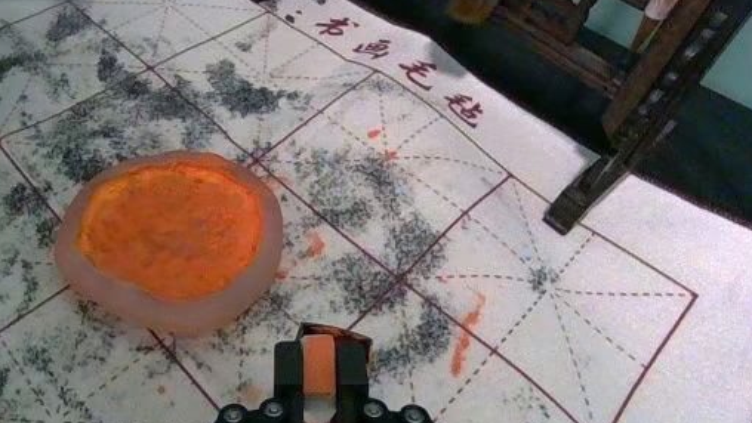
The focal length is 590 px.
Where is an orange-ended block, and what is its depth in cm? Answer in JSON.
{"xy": [319, 367], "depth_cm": 15.3}
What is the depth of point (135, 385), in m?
0.235
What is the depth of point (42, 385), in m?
0.233
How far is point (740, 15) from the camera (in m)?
0.228
